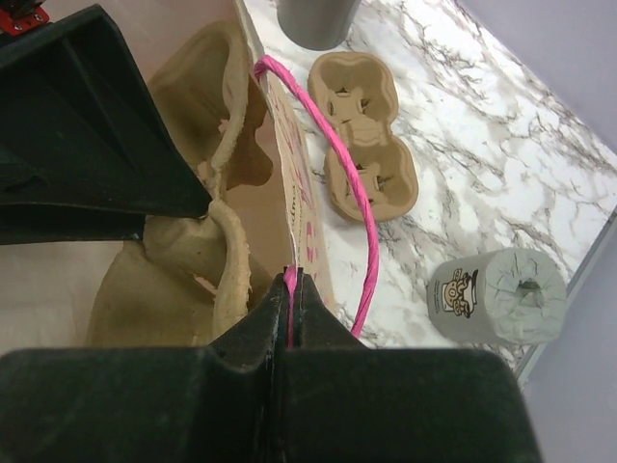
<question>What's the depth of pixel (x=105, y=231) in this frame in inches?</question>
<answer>6.2 inches.</answer>
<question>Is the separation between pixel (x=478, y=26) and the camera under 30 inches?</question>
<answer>Yes.</answer>
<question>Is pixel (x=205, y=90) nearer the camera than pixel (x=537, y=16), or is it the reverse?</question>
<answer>Pixel (x=205, y=90).</answer>
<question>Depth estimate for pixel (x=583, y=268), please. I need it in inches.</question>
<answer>22.0 inches.</answer>
